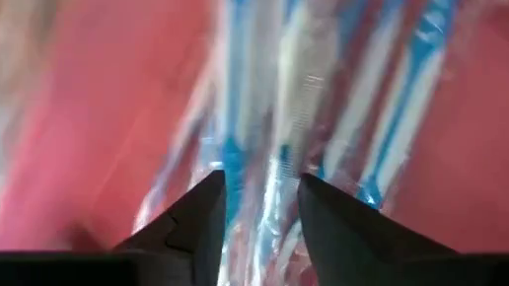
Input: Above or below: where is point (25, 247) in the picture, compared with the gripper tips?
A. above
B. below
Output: B
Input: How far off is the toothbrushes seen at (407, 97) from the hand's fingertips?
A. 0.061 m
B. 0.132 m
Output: A
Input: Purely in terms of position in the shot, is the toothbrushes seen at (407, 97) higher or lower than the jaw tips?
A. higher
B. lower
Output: A
